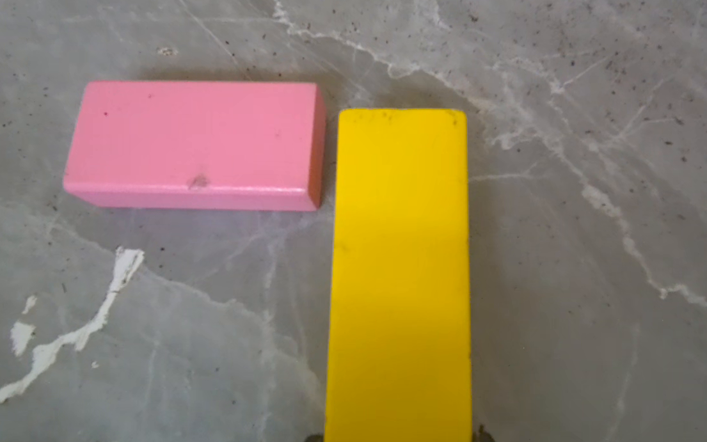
Q: What distance separates pixel x=14, y=325 from pixel x=151, y=86, in centimeters? A rough figure will do.
A: ~7 centimetres
Q: How far do you reckon pixel x=551, y=107 is from pixel x=71, y=393, in centimeters? A rough figure will do.
A: ~14 centimetres
Q: Need depth of pixel x=185, y=320 from the camera. Answer in centimeters. A rough figure will do.
A: ~11 centimetres
Q: Given 20 centimetres, is pixel x=151, y=86 nearer the camera than that? Return a boolean.
A: True
Q: Depth to pixel x=279, y=9, please. Answer in centimeters. A rough figure will do.
A: ~13 centimetres
Q: Could you estimate how far pixel x=14, y=325 is from the camera, in centimeters? A rough figure will do.
A: ~12 centimetres
